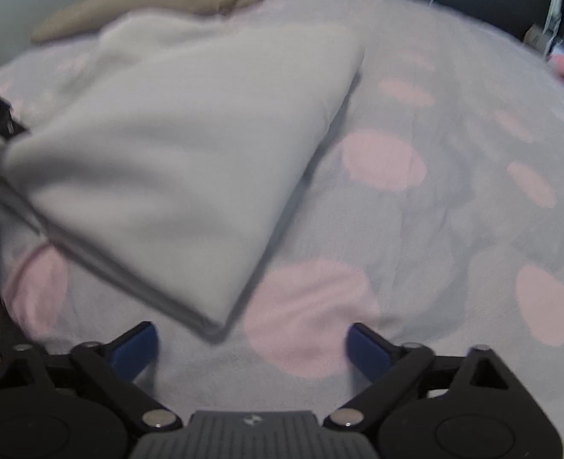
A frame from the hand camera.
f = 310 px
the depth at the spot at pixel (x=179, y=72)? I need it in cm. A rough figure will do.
22 cm
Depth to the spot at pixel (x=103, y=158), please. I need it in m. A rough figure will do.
0.15 m
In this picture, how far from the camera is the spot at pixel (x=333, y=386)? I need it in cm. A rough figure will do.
14 cm
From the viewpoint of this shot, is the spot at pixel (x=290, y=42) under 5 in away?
nope
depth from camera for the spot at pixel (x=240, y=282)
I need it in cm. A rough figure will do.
15 cm
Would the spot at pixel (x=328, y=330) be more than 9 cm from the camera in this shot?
yep
